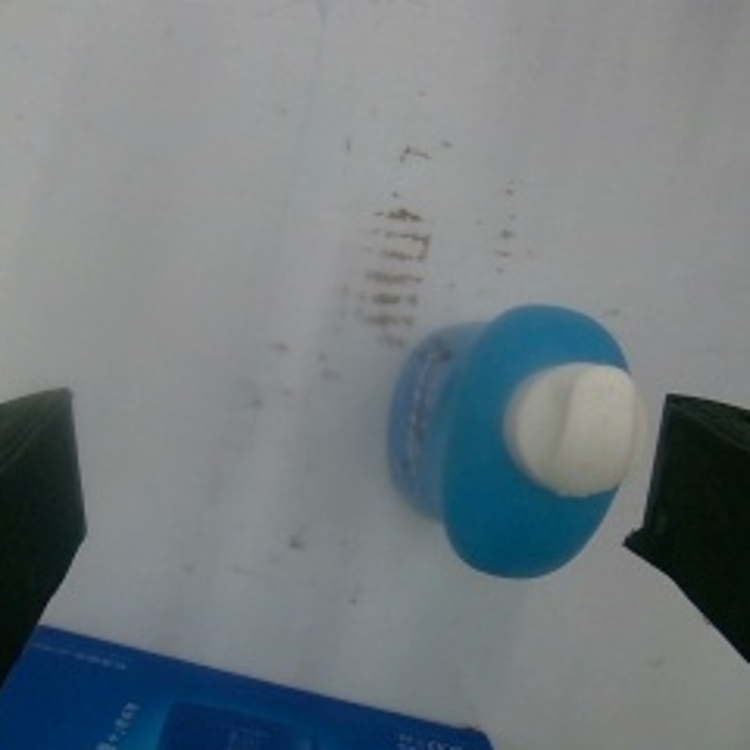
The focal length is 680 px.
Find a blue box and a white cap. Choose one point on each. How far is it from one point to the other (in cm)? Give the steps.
Blue box: pixel (98, 695), depth ≈ 30.1 cm
White cap: pixel (576, 429), depth ≈ 16.1 cm
Offset across the image ≈ 20.2 cm
Depth offset = 30.1 − 16.1 = 14.0 cm
Straight-line distance = √(offset across the image² + depth offset²) = √(20.2² + 14.0²) = 24.6 cm
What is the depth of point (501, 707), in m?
0.351
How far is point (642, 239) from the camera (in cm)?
35.4
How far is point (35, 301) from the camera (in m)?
0.363
